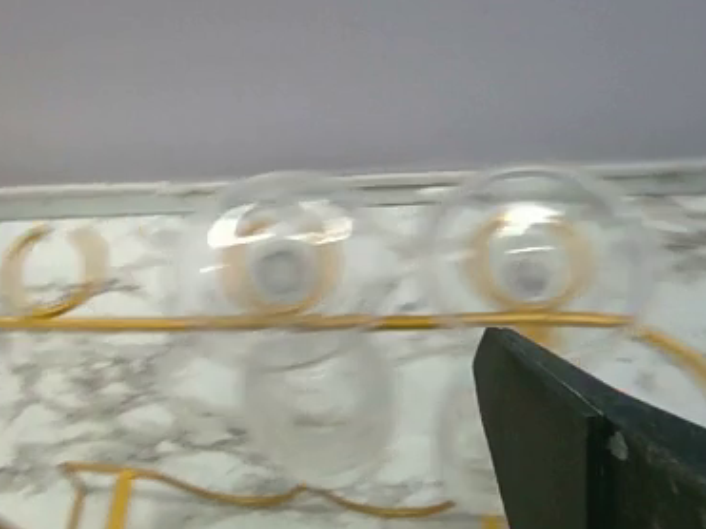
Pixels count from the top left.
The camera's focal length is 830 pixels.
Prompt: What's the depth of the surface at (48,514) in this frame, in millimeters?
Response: Approximately 571 mm.

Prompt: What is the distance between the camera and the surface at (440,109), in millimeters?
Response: Approximately 660 mm.

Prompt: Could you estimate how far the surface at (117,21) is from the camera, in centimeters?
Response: Approximately 57.8 cm.

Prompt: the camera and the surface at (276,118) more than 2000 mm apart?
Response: No.

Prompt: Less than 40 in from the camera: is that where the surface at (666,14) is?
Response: Yes.

